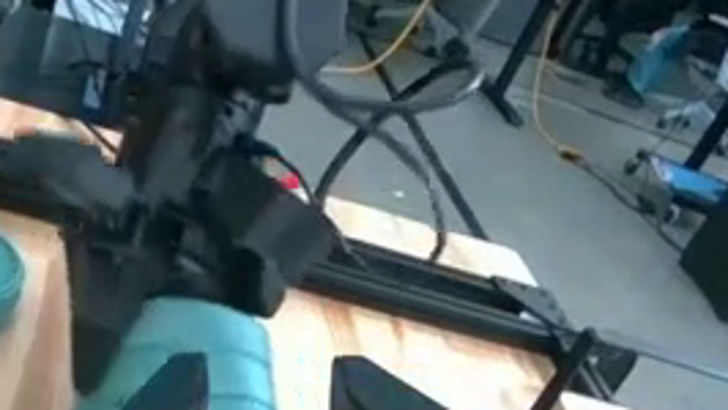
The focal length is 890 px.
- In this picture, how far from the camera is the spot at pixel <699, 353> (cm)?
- 329.9 centimeters
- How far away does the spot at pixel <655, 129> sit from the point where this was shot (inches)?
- 208.0 inches
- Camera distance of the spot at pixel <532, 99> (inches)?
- 205.7 inches
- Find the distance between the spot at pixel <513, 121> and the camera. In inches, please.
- 192.0 inches
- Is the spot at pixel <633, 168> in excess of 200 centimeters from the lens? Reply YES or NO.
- YES
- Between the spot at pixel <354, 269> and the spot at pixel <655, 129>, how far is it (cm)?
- 483.2 centimeters
